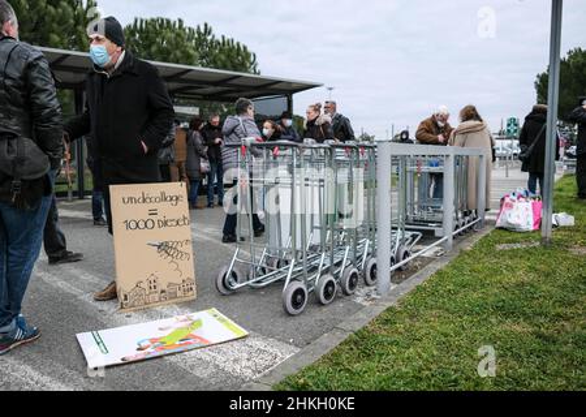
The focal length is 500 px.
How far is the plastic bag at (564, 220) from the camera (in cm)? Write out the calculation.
Endpoints: (552, 220), (574, 219)
True size ≈ 31.1 cm
Size in the image = √((574 - 552)² + (220 - 219)²) = 22 px
Distance = focal length · true size / size in the image = 500 · 31.1 / 22 = 706.8 cm
